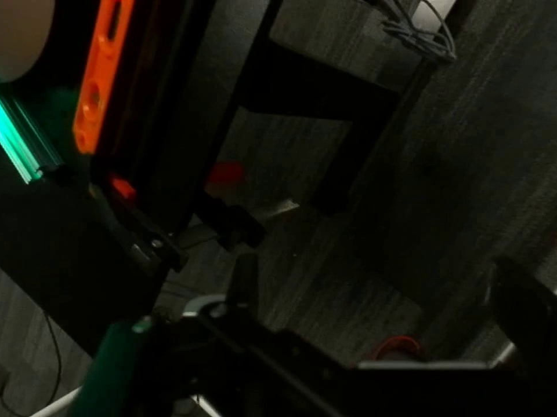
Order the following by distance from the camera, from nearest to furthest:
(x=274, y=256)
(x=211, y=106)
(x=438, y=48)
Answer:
(x=211, y=106) < (x=438, y=48) < (x=274, y=256)

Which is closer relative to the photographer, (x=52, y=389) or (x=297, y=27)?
(x=297, y=27)

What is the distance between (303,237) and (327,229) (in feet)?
0.264

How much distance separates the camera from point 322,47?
44.04 inches

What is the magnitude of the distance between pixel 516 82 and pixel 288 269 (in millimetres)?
758

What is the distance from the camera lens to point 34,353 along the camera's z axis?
6.501 feet

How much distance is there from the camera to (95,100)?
317 millimetres

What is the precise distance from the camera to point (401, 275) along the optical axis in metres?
1.109

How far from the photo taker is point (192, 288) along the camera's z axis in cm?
145.8

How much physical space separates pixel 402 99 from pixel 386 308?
0.551 metres

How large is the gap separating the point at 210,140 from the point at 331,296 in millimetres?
974

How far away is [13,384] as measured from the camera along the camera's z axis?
2.111m

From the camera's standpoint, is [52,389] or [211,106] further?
[52,389]

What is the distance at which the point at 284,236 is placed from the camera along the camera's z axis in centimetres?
125.7

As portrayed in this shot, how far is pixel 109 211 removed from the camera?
31.5cm

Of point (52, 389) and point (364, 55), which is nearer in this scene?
point (364, 55)

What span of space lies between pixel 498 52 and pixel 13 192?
0.953 meters

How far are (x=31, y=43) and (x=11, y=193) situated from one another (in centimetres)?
18.1

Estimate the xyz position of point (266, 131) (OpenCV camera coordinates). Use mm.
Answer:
(-35, -222, 1233)

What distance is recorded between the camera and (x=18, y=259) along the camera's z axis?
447 millimetres

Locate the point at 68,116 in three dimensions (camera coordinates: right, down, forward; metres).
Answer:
(-0.174, -0.076, 0.360)

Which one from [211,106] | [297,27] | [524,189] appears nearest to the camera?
[211,106]

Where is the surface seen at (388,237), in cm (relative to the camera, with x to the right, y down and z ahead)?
(28.9, 7.6, 110.8)
